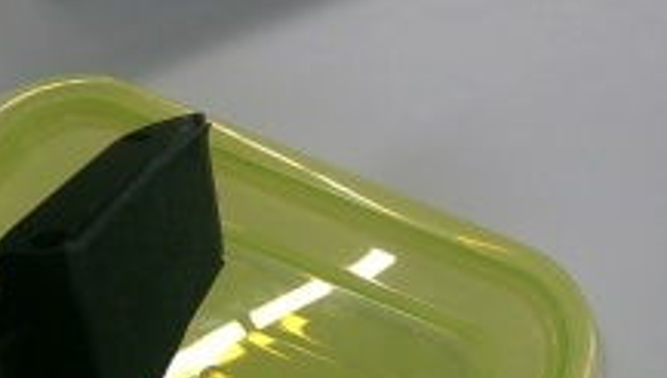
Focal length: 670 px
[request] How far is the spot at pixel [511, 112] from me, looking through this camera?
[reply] Approximately 23 centimetres.
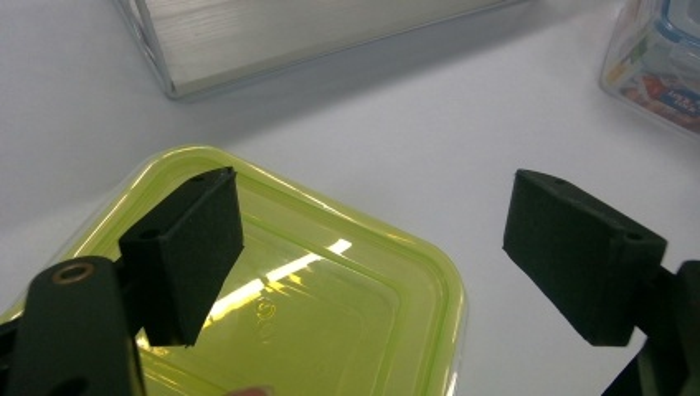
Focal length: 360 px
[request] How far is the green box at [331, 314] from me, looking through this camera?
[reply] Approximately 19 centimetres.
